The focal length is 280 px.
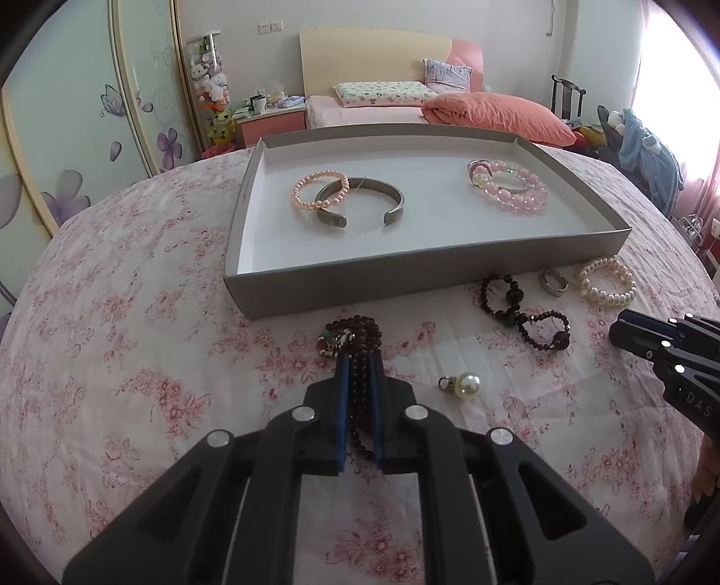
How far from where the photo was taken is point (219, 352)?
0.131m

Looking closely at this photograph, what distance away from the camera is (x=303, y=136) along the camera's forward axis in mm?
252

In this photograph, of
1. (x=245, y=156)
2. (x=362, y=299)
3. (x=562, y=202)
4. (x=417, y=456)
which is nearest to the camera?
(x=417, y=456)

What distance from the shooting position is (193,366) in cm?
12.5

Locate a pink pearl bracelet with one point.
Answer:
(321, 191)

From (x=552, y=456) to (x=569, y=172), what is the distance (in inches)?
11.14

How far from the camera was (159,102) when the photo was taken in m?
1.004

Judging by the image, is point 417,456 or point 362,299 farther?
point 362,299

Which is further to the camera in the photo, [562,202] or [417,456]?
[562,202]

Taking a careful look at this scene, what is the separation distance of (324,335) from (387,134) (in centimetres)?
23.9

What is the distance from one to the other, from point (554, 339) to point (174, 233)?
291 mm

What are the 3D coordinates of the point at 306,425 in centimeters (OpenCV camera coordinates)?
(-1.5, 3.7, 7.0)

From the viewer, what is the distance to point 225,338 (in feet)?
0.448

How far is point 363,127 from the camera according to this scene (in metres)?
0.259

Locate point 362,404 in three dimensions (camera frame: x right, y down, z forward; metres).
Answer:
(0.002, 0.047, 0.111)

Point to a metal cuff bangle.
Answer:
(358, 200)

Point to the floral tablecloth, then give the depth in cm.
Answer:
(134, 360), 12.4 cm

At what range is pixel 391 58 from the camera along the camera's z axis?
58.25 inches

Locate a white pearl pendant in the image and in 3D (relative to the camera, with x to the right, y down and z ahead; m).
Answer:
[463,384], at (0.047, 0.040, 0.112)

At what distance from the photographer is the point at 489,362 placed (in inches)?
4.95

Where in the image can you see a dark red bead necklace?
[355,335]

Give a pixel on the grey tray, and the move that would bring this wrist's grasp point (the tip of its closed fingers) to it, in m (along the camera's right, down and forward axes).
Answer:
(428, 274), offset (0.036, -0.045, 0.010)

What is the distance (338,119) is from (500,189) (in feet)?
4.414
